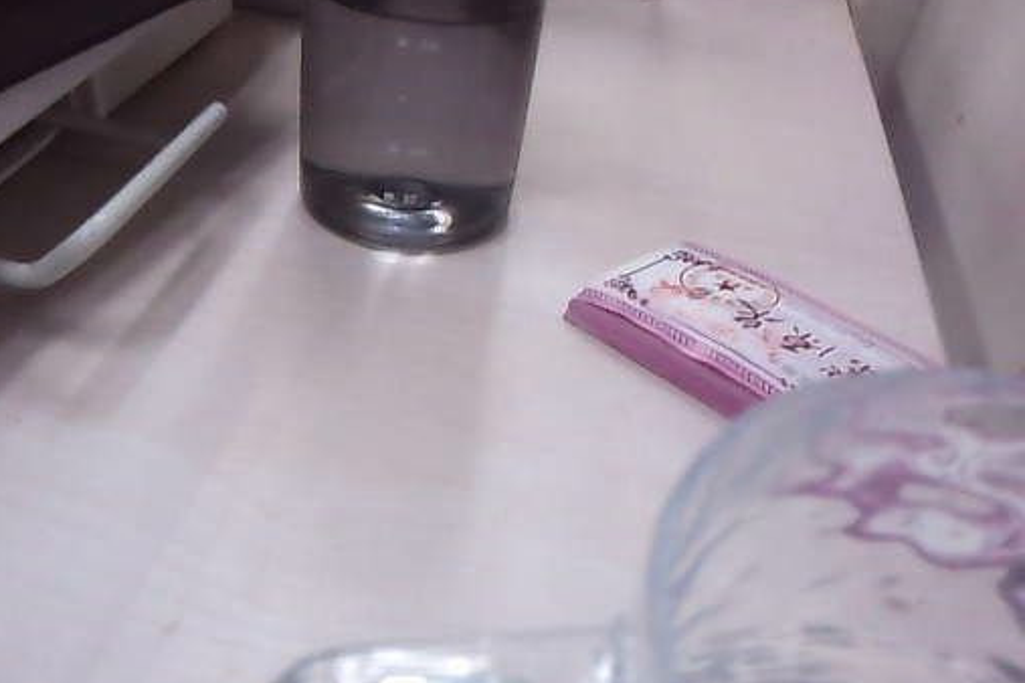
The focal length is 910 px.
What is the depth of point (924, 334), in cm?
28.1
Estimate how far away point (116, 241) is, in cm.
27.9
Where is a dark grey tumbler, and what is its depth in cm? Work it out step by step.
Location: (415, 75)
Endpoints: (302, 120), (524, 120)
Span in pixels = 524 - 302 = 222 px
Actual span ~ 6.8 cm
Depth = focal length * actual span / span in pixels = 910 * 6.8 / 222 = 27.9 cm
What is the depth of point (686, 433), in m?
0.24
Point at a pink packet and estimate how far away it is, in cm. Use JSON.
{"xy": [708, 322], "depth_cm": 25.7}
